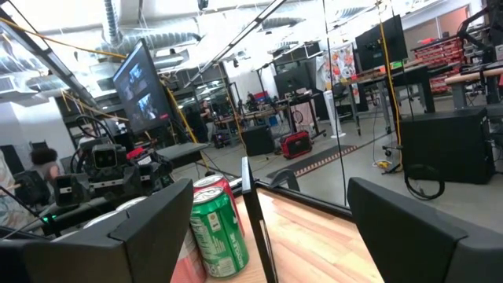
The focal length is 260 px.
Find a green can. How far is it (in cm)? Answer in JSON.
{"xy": [214, 220], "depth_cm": 34.2}
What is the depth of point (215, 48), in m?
4.911
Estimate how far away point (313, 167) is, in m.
3.200
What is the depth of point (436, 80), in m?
2.534
